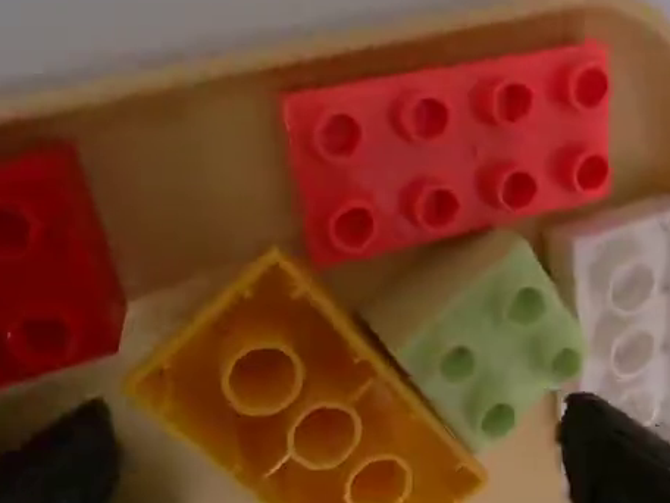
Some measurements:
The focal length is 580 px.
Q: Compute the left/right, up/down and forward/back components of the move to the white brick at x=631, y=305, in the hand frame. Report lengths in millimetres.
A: Right by 63 millimetres, up by 1 millimetre and forward by 34 millimetres.
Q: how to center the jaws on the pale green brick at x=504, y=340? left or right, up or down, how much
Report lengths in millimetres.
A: Right by 31 millimetres and up by 4 millimetres.
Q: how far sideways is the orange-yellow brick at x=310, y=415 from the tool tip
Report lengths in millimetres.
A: Left by 5 millimetres.
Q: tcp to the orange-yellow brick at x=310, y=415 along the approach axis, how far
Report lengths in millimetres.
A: Approx. 6 millimetres.
